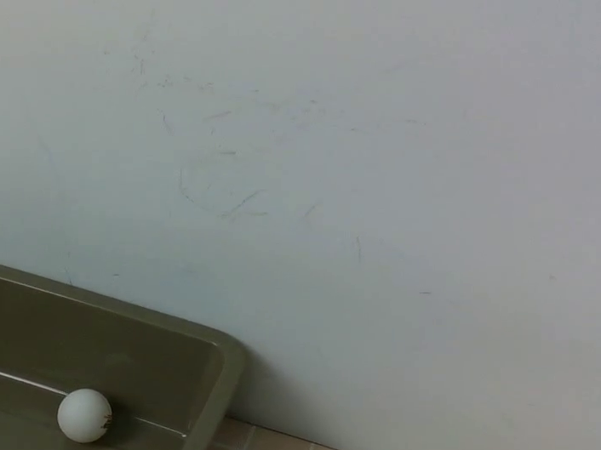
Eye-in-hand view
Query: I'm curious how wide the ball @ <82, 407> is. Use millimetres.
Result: 38
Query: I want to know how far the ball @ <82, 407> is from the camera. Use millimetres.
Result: 567
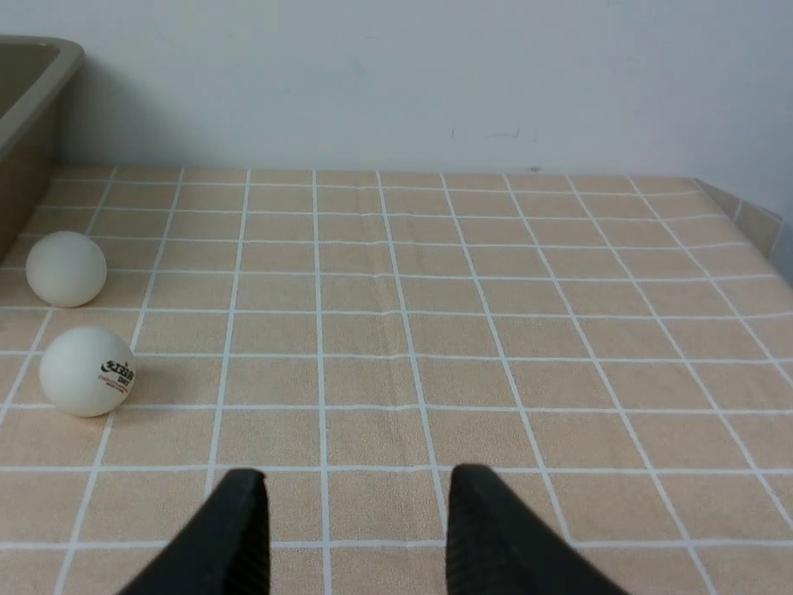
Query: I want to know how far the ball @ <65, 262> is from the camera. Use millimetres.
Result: 400
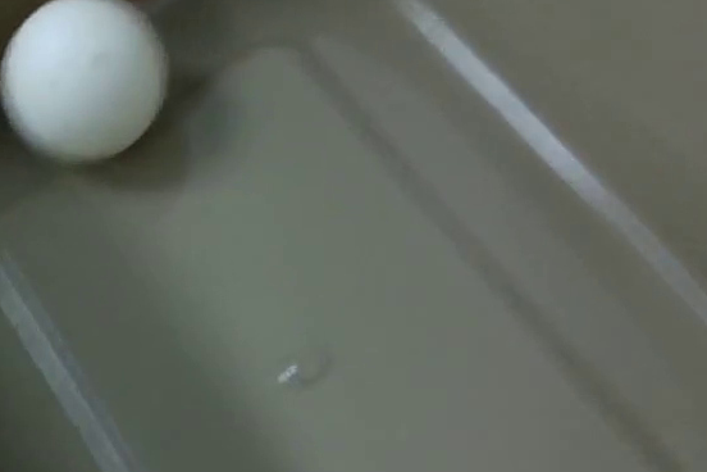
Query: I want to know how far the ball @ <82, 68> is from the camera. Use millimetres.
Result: 279
